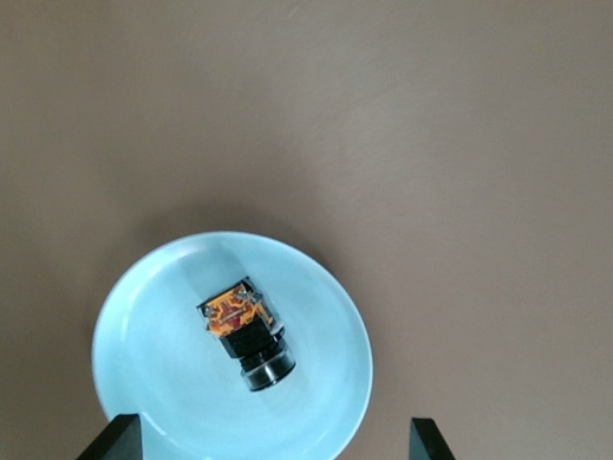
Determine whether the gripper is lined up with the switch at (247, 331) to a tolerance of 1 cm.
no
tcp to the switch at (247, 331) along the approach axis, how far
11.2 cm
